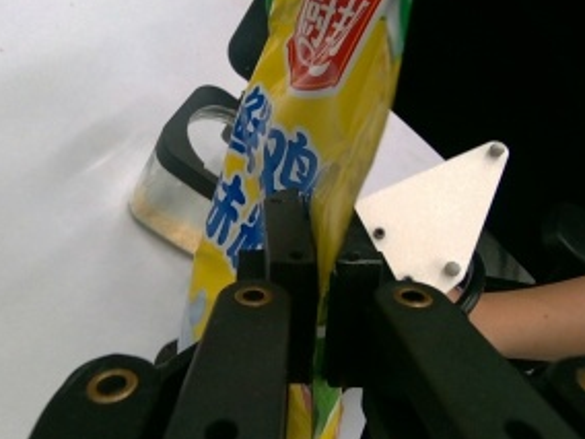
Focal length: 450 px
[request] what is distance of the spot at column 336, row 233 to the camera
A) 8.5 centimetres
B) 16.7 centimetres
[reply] A)
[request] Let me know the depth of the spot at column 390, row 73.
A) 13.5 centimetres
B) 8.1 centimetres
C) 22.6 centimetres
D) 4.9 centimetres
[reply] B)
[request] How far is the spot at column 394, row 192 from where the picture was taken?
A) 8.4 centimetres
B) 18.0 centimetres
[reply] B)
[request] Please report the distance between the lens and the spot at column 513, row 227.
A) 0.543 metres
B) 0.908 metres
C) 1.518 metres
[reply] C)
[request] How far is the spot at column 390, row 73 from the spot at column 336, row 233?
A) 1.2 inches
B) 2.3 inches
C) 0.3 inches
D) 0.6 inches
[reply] A)
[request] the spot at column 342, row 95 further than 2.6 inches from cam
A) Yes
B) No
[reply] A)
